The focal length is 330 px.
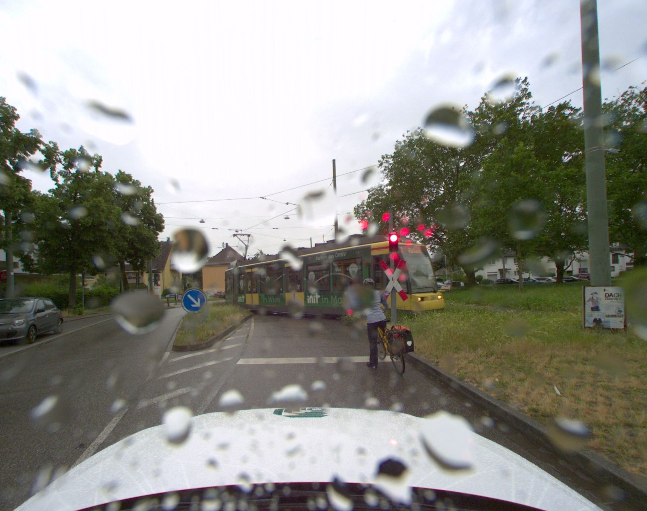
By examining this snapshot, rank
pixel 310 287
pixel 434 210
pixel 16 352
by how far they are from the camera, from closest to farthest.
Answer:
pixel 16 352 → pixel 310 287 → pixel 434 210

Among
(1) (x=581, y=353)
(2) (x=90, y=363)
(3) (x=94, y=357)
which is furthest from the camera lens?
(3) (x=94, y=357)

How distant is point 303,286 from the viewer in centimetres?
1529

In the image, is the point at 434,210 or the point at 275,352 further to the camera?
the point at 434,210

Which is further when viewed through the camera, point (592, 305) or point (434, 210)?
point (434, 210)

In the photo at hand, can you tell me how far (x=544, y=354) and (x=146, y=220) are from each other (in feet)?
101

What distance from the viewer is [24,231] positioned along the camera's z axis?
20.1 m

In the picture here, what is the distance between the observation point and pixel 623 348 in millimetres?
6001

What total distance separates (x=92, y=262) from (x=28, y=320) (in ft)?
43.1

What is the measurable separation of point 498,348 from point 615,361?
158 cm

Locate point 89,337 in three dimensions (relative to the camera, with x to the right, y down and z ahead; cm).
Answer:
(-865, 297, 1101)

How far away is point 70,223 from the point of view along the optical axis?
19491 millimetres

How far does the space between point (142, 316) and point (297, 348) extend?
407cm

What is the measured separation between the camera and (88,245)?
20.3 metres

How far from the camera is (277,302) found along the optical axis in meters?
16.9

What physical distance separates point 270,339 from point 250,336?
57cm

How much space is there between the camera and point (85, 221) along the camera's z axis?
19.4 metres

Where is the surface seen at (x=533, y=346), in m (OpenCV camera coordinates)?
(3.89, 1.71, 6.35)

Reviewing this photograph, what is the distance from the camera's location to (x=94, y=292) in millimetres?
29991

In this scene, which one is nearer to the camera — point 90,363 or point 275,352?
point 90,363

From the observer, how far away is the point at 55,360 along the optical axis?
7171 mm

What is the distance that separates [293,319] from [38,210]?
16916 mm

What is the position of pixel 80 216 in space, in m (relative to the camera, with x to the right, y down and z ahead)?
(-15.86, -2.47, 20.05)
